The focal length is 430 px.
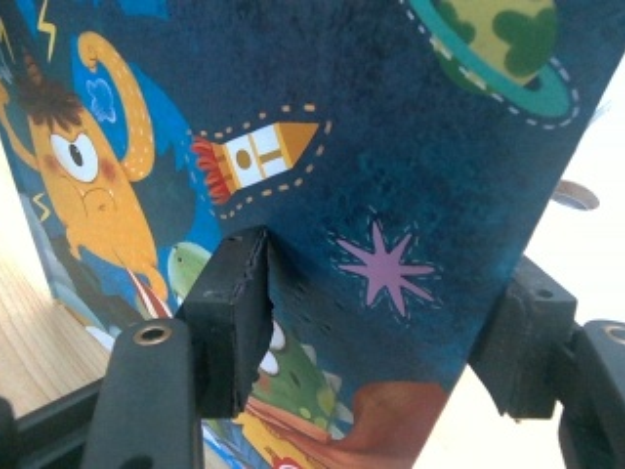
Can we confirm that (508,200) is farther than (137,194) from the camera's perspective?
No

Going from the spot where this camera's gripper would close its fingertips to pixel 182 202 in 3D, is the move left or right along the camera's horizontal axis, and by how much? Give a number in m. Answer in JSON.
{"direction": "left", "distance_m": 0.048}

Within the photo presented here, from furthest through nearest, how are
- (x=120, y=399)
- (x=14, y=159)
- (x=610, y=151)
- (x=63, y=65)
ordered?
(x=610, y=151), (x=14, y=159), (x=63, y=65), (x=120, y=399)

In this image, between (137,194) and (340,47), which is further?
(137,194)

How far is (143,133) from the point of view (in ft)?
0.389

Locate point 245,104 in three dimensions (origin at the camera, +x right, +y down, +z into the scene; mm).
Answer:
(-14, -27, 88)

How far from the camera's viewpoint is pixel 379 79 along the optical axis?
0.070 meters

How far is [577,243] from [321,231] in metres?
0.319

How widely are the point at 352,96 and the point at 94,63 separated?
8.4 centimetres

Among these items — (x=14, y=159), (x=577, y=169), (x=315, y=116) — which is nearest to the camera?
(x=315, y=116)

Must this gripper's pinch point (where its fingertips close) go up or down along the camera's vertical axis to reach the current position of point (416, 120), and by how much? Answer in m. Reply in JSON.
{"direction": "up", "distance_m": 0.027}

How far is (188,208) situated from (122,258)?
7.4cm

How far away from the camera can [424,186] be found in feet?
0.239

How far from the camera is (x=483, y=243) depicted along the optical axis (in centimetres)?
7.2

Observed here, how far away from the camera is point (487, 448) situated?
0.671 ft

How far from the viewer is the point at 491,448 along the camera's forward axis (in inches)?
8.06

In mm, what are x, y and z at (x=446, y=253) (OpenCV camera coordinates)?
(24, 3, 76)

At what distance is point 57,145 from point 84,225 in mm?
35

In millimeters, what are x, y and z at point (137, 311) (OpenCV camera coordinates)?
(-78, 34, 190)

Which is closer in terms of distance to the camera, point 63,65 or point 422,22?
point 422,22

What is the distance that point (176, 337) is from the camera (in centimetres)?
6.6

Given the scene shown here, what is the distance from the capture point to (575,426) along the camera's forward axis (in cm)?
6.6

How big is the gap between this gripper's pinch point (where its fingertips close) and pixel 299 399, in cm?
4.4

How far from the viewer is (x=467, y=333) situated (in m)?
0.080

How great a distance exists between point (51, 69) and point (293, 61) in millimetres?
107

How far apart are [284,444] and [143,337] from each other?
0.099 metres

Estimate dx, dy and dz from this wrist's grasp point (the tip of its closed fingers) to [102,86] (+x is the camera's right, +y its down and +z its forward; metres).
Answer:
(-0.072, -0.051, 0.010)
